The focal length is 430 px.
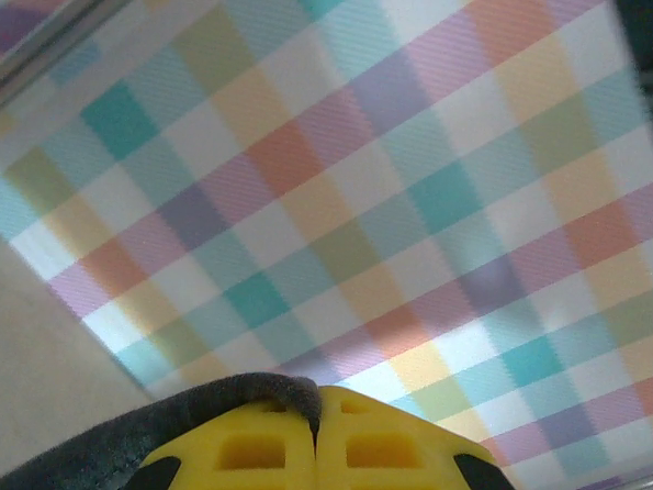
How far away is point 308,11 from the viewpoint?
56.0 centimetres

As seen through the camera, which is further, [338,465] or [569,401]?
[569,401]

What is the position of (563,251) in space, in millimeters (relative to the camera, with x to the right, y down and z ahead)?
(371, 9, 683)

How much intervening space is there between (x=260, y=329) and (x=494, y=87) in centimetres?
52.4

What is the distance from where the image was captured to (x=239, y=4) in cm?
55.8

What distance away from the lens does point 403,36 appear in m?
0.570

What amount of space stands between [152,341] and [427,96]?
2.017 feet

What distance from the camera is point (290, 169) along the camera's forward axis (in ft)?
2.106

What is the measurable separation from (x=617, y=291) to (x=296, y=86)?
0.603 meters

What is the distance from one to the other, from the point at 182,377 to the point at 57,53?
1.854ft

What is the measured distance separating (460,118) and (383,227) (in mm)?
193

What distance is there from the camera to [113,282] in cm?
72.1

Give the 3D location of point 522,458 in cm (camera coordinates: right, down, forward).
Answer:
(39.0, 42.4, 86.0)

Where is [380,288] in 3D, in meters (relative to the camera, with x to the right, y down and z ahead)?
(0.088, 0.072, 0.717)

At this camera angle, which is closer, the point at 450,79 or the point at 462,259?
the point at 450,79

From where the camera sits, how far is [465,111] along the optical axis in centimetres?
60.5

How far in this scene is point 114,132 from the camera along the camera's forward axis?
62.4 centimetres

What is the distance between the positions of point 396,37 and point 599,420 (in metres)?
0.774

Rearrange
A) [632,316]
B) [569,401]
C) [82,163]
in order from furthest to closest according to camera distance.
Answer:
[569,401]
[632,316]
[82,163]

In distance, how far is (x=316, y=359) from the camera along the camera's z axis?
30.51 inches

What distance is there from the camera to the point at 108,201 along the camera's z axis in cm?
66.5

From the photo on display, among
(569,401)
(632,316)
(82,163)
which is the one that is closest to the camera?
(82,163)
